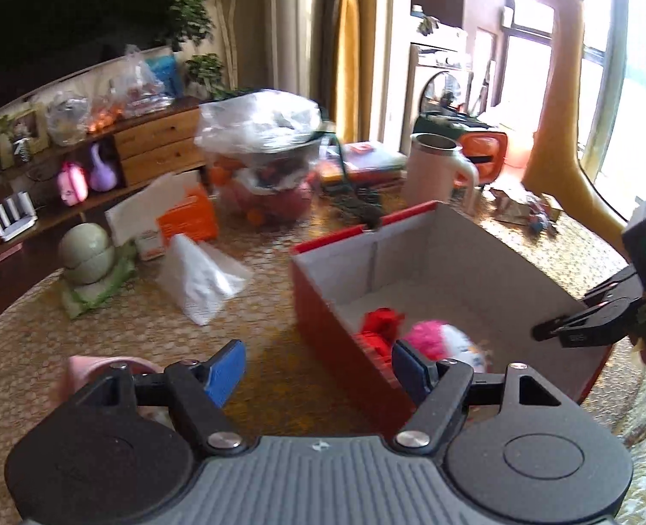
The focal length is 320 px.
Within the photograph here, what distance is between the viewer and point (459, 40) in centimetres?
167.3

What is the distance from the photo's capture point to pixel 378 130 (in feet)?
5.658

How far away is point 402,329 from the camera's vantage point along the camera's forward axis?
0.357 m

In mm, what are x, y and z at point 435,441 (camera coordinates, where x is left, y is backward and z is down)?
(-24, -57, 38)

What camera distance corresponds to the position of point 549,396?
0.069 metres

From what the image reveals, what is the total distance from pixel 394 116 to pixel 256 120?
62.07 inches

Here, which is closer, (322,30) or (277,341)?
(277,341)

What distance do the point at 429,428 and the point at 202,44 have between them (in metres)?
1.895

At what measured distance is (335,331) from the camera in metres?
0.258

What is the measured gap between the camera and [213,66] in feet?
4.668

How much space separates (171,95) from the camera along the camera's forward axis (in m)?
1.417

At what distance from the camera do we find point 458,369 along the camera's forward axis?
0.088 meters

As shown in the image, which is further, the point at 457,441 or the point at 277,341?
the point at 277,341

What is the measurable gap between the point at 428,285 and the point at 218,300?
0.274 metres

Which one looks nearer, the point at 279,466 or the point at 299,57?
the point at 279,466

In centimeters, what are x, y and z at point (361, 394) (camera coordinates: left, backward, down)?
(-3.4, -26.3, 11.6)

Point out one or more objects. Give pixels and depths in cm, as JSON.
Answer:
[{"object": "green round container", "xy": [86, 253], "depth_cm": 36.7}, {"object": "red-edged cardboard box", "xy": [464, 240], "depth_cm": 36.9}, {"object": "orange tissue box", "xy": [181, 219], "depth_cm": 44.0}, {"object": "pink round plush toy", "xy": [438, 339], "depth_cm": 25.6}, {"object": "red cloth", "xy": [380, 326], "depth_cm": 31.0}]

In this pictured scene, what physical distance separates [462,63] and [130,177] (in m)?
2.252
